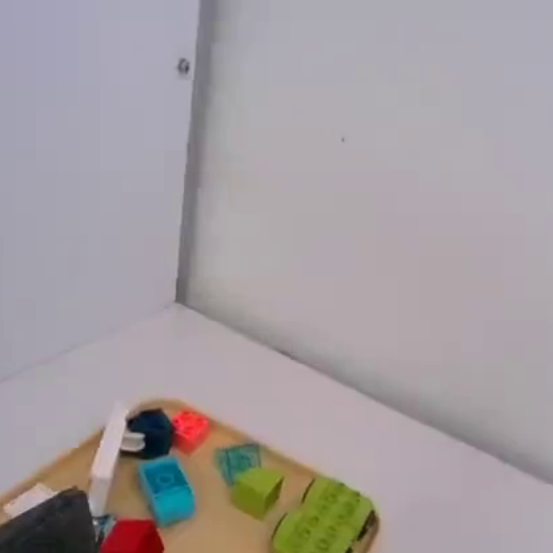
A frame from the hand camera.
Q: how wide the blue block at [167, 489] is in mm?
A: 37
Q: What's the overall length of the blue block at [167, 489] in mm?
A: 58
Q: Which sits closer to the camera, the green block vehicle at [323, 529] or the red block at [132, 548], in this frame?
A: red block
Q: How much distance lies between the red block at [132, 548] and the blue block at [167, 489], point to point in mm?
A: 68
